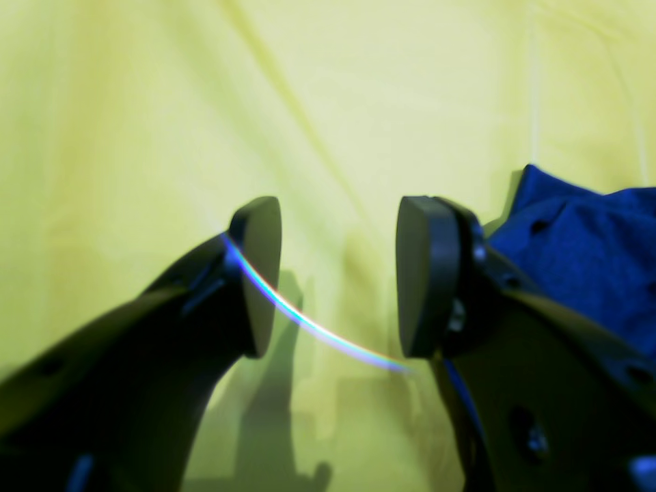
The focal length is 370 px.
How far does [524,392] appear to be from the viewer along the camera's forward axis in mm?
70

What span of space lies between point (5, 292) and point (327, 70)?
18.4 centimetres

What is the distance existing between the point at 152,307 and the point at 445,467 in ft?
0.639

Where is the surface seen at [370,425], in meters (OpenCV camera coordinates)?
(0.023, 0.094, 0.192)

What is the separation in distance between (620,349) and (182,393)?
0.083m

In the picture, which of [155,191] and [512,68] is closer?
[155,191]

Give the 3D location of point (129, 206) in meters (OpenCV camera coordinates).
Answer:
(-0.090, -0.018, 0.176)

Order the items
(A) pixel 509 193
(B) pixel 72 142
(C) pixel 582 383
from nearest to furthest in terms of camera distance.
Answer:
(C) pixel 582 383, (B) pixel 72 142, (A) pixel 509 193

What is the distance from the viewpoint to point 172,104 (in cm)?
18.7

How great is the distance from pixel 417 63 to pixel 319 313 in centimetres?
16.3

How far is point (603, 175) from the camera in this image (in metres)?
0.258

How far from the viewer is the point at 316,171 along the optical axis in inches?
7.94

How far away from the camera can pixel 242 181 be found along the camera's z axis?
0.626 ft

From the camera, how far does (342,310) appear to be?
0.196m

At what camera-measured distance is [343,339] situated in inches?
7.63

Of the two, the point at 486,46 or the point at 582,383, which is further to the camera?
the point at 486,46

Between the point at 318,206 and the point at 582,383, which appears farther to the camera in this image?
the point at 318,206

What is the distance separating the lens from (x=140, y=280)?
174 mm

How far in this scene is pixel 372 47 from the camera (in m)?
0.220

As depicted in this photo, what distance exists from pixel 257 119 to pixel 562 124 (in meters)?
0.211

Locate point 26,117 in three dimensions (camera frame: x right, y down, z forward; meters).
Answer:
(-0.131, -0.056, 0.171)

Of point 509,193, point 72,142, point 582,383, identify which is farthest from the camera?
point 509,193

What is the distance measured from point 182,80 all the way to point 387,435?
0.687ft
